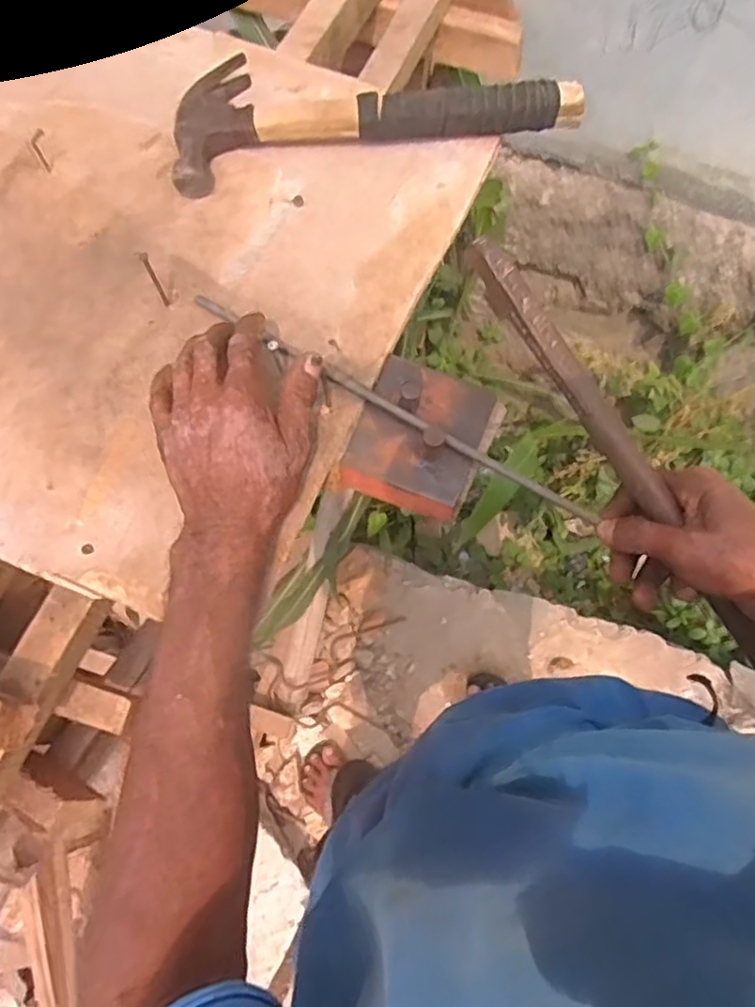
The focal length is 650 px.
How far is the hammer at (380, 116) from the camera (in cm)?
54.8
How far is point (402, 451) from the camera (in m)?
0.467
